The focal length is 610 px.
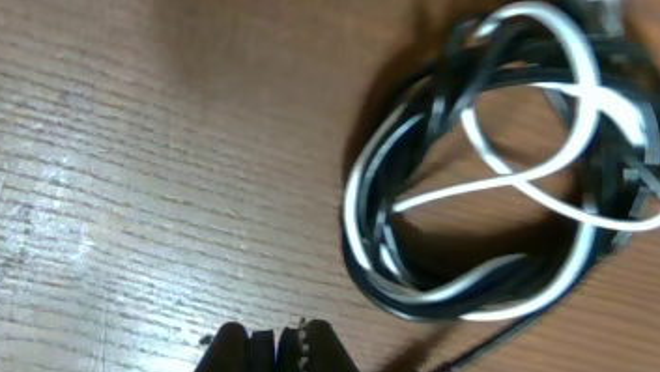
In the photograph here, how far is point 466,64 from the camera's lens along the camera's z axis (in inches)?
6.34

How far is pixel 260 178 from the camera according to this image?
0.18m

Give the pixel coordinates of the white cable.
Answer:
[481, 189]

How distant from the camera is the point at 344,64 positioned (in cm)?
17.9

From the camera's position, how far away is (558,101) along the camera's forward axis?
0.639 feet

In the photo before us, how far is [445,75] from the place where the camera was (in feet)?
0.53

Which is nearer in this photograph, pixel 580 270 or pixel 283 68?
pixel 283 68

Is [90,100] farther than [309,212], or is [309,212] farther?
[309,212]

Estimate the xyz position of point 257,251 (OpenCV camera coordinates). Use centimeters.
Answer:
(-2.3, 2.0, 19.3)

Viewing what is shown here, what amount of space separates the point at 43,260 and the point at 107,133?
44 millimetres

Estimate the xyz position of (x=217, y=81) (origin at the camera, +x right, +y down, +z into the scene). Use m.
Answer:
(-0.033, -0.030, 0.172)

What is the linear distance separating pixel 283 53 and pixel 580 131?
8.7 centimetres

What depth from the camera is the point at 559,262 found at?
0.660ft

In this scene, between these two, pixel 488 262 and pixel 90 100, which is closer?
pixel 90 100

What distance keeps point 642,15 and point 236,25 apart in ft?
0.42

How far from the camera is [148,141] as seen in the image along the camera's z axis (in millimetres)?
173

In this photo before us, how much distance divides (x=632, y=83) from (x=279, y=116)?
0.347 feet

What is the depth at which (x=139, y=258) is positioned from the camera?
0.606ft
